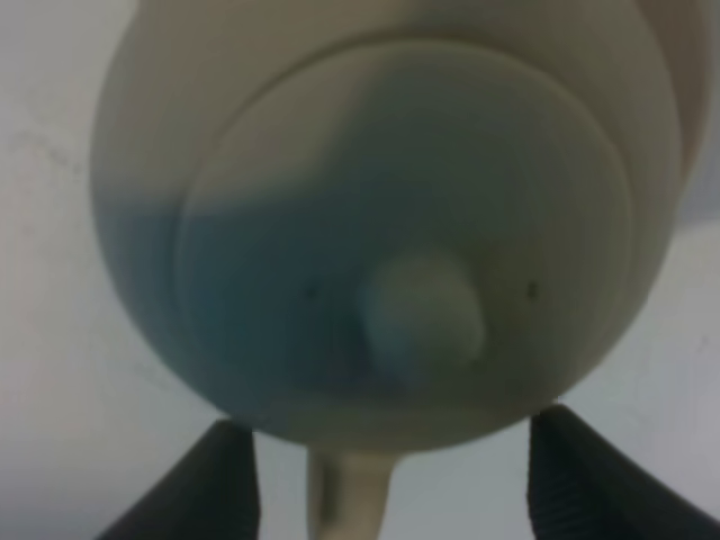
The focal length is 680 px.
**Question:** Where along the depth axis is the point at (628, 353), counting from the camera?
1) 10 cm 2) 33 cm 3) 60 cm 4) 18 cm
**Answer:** 4)

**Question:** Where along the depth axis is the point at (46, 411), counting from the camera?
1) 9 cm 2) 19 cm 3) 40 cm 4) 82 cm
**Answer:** 2)

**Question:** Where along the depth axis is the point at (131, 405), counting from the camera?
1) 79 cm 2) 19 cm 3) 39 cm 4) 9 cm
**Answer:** 2)

